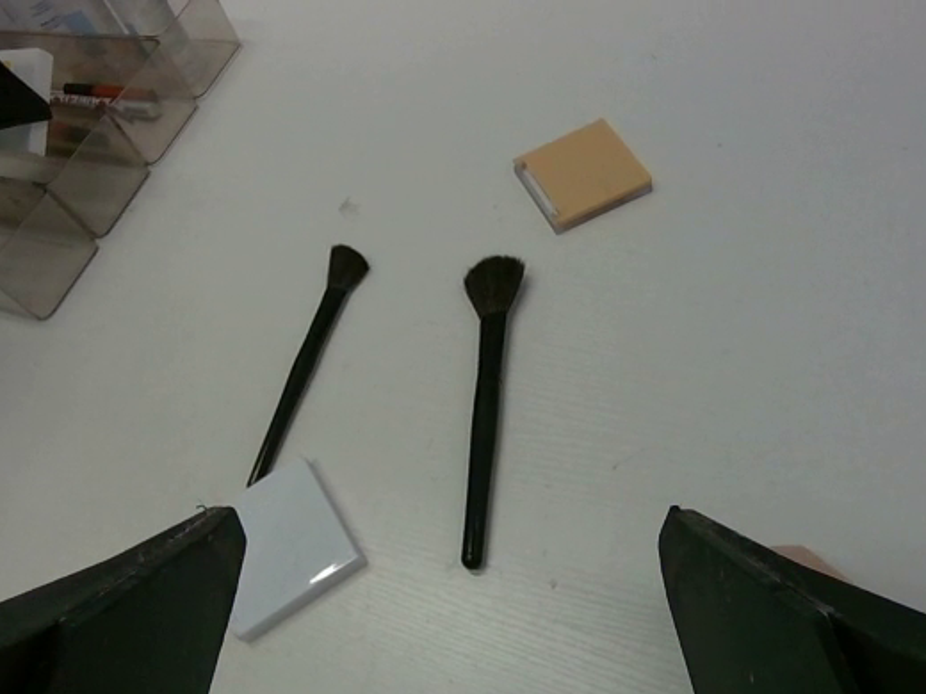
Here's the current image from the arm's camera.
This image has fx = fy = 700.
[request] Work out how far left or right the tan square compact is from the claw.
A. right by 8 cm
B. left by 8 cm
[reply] A.
